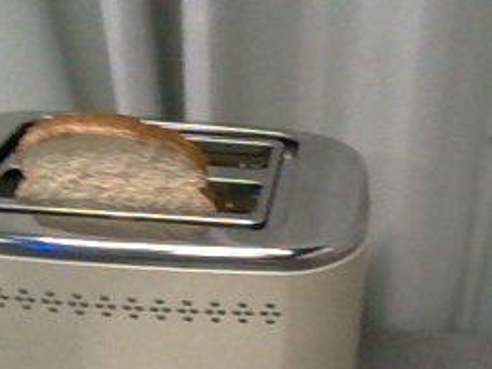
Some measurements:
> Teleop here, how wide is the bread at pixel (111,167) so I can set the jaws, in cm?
approximately 4.7 centimeters
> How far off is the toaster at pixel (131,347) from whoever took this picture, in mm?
approximately 388 millimeters
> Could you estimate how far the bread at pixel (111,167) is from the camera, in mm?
approximately 377 millimeters
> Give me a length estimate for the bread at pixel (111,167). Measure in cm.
approximately 9.6 centimeters
